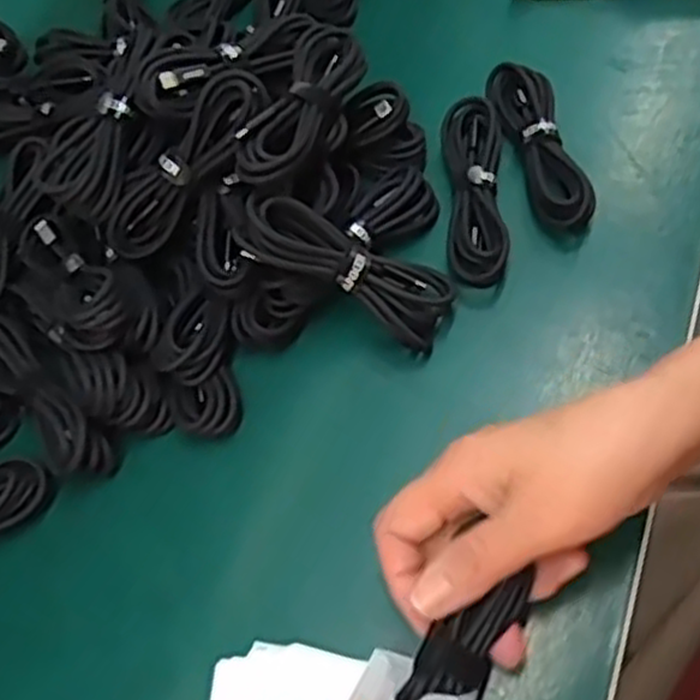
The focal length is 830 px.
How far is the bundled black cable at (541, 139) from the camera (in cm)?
46.8
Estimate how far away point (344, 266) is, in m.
0.396
